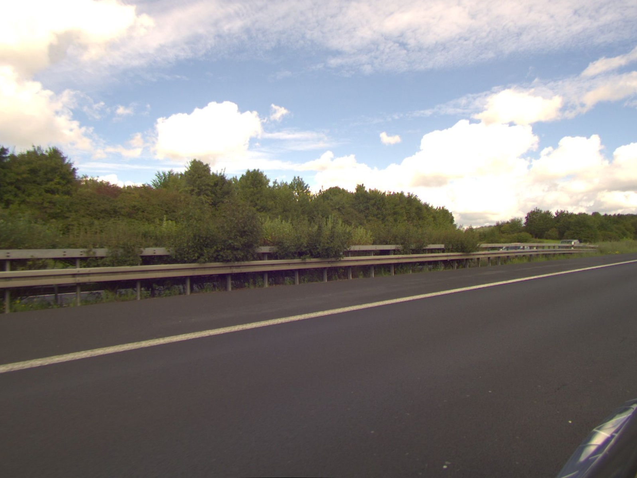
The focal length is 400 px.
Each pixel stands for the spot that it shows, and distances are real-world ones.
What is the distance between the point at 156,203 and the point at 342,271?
2601cm

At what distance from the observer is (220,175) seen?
143 ft

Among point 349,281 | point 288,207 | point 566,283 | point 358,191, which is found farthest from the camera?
point 358,191

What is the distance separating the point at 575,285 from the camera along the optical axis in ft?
41.5

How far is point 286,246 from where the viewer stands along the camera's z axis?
12.2 m

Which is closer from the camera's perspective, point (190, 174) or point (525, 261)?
point (525, 261)

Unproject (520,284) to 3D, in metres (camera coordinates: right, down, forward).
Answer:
(6.21, 1.34, 12.77)

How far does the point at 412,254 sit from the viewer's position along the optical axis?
1720cm

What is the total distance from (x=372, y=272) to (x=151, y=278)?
8.84 m

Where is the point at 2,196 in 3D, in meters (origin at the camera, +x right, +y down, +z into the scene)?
(-22.87, -2.91, 26.89)

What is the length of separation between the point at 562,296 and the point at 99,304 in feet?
35.7

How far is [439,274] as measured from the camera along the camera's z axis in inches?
611

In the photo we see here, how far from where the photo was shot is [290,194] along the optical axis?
5253 centimetres

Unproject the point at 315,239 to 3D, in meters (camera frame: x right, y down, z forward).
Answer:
(-0.12, 0.00, 13.05)

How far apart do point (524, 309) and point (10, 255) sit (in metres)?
10.5

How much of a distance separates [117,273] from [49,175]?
2746 cm

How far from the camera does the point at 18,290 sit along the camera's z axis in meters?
8.48

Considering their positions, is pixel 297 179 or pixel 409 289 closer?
pixel 409 289

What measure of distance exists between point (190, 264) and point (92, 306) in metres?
2.73

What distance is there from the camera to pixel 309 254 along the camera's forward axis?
41.8ft

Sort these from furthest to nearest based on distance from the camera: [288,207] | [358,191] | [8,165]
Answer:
[358,191] → [288,207] → [8,165]

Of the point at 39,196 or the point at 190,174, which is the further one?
the point at 190,174

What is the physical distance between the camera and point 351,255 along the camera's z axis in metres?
15.1
